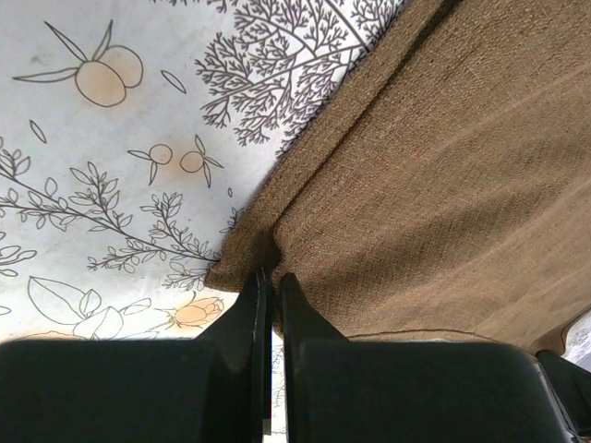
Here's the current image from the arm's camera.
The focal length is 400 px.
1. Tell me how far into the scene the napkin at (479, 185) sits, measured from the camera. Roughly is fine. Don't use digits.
eighteen centimetres
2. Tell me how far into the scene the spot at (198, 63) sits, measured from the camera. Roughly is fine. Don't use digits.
nine centimetres
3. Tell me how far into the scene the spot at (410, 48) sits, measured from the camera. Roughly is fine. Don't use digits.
twelve centimetres
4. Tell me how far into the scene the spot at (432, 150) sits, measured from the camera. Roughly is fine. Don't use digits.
fifteen centimetres
